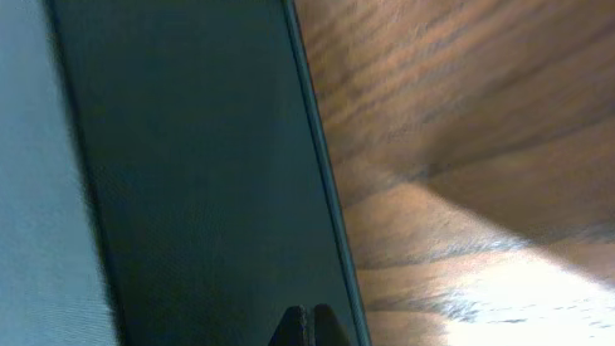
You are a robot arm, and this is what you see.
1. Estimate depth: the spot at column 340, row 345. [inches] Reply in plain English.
The distance from the camera to the spot at column 340, row 345 is 2.8 inches.
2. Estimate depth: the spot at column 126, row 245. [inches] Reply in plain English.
The distance from the camera to the spot at column 126, row 245 is 3.6 inches.
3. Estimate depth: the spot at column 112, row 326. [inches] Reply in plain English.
The distance from the camera to the spot at column 112, row 326 is 3.4 inches.
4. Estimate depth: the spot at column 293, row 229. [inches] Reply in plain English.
The distance from the camera to the spot at column 293, row 229 is 5.0 inches.
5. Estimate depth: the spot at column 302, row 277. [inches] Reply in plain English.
The distance from the camera to the spot at column 302, row 277 is 4.9 inches.
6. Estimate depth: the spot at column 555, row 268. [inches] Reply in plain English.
The distance from the camera to the spot at column 555, row 268 is 4.0 inches.
